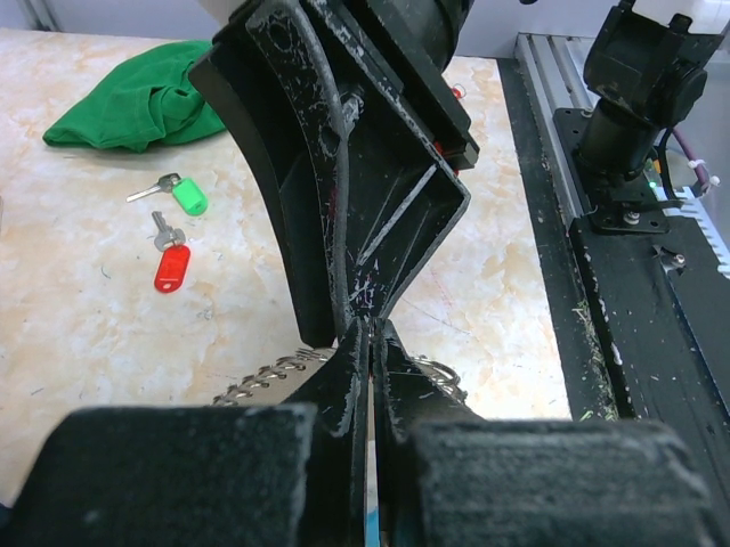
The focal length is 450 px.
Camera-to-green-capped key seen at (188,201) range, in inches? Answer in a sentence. The depth at the green-capped key seen at (188,201) is 16.1 in.
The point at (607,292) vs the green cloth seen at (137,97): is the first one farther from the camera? No.
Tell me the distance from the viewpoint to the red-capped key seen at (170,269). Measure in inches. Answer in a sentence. Seen from the camera, the red-capped key seen at (170,269) lies at a depth of 14.3 in.
